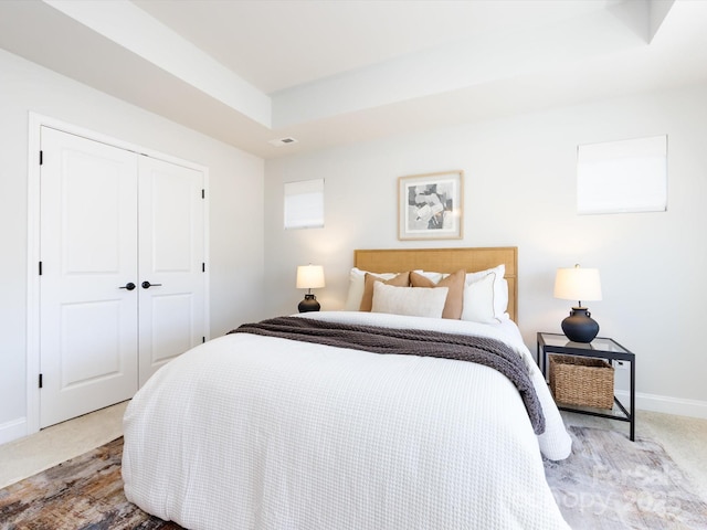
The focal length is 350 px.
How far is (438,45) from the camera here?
258cm

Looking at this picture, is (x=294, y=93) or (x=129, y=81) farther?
(x=294, y=93)

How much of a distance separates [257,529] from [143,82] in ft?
9.29

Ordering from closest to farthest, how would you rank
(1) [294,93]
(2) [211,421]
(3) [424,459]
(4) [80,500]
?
(3) [424,459], (2) [211,421], (4) [80,500], (1) [294,93]

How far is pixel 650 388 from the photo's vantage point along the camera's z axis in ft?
8.54

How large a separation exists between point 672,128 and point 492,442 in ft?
9.54

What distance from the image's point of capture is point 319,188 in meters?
3.88

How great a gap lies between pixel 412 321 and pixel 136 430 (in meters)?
1.42

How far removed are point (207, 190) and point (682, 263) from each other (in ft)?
13.3

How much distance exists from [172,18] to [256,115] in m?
0.95

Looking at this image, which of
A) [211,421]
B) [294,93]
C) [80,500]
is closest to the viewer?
[211,421]

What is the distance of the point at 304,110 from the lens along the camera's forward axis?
3.12 metres

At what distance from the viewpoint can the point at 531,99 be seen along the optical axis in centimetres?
272

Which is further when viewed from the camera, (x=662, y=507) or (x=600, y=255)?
(x=600, y=255)

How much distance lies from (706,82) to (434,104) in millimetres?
1867

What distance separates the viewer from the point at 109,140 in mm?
2691

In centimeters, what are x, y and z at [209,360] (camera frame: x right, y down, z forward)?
(-63, 42, 153)

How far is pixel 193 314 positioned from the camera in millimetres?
3416

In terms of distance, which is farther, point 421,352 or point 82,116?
point 82,116

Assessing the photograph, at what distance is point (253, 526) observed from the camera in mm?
1185

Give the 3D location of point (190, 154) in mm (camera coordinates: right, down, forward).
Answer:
(-1567, -1068, 3355)

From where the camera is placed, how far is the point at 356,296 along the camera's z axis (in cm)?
305

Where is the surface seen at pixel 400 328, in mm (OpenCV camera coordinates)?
(267, 361, 1980)
